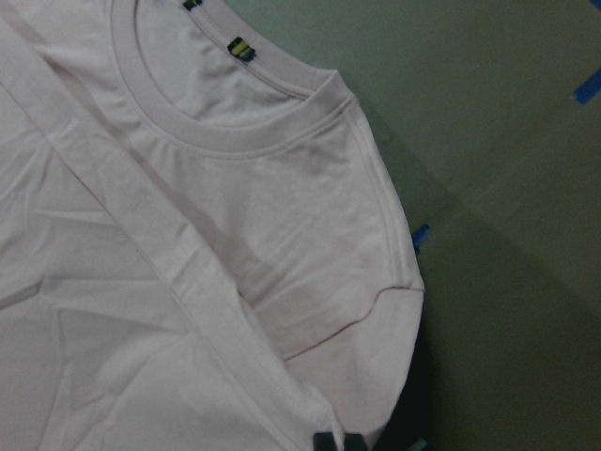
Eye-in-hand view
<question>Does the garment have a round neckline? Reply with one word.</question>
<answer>Yes</answer>
<question>camera to the shirt located at 188,235 distance pls
[mm]</question>
<answer>around 273 mm</answer>
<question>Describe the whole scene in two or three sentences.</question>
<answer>A light-coloured T-shirt is spread on a greenish surface, with part of the fabric folded diagonally across it. Its round collar is near the top, with small dark and yellow marks at the inside of the neck. A few bits of blue tape are stuck to the surface on the right.</answer>
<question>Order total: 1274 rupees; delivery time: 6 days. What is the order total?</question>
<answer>1274 rupees</answer>
<question>More than 500 mm between the camera and pixel 106,346? Reply YES or NO.</question>
<answer>NO</answer>
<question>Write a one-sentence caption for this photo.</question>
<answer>A pale T-shirt lies partly folded on a dull green surface.</answer>
